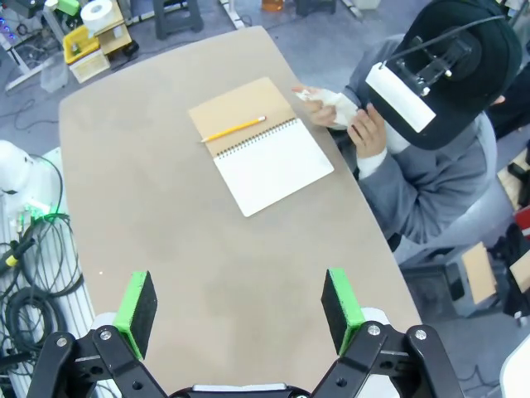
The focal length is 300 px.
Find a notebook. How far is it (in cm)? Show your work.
Location: (267, 161)
Edges: (216, 165), (300, 119)
Size in pixels = sqrt((300 - 216)**2 + (165 - 119)**2) = 96 px
Real size ~ 20.7 cm
Distance = focal length * real size / size in pixels = 300 * 20.7 / 96 = 64.7 cm
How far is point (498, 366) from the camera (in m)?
1.265
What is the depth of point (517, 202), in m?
1.589
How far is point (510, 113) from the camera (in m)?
1.224
